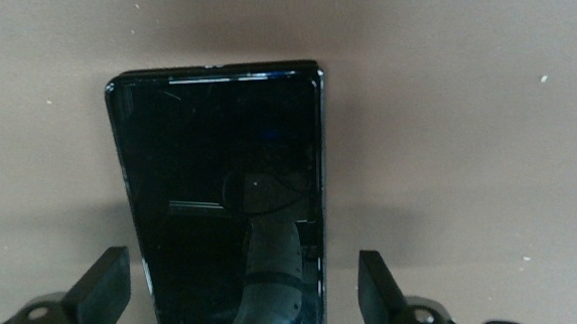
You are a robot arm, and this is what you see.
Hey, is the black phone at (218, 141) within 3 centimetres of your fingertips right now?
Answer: no
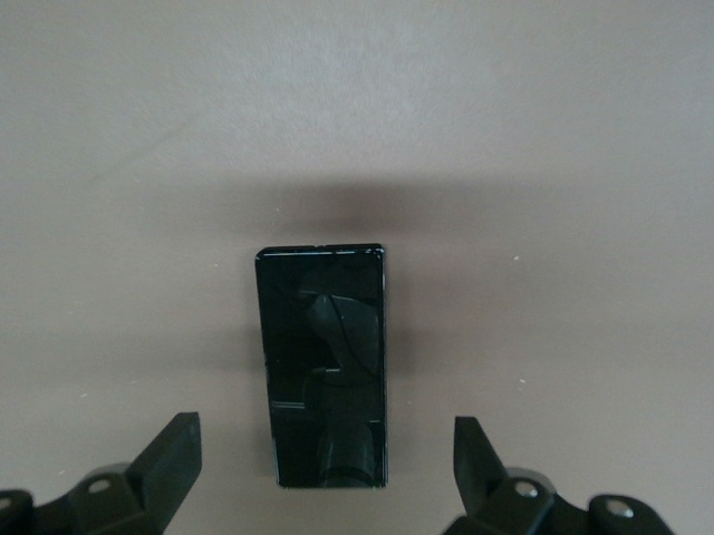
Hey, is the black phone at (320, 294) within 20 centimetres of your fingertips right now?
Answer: yes
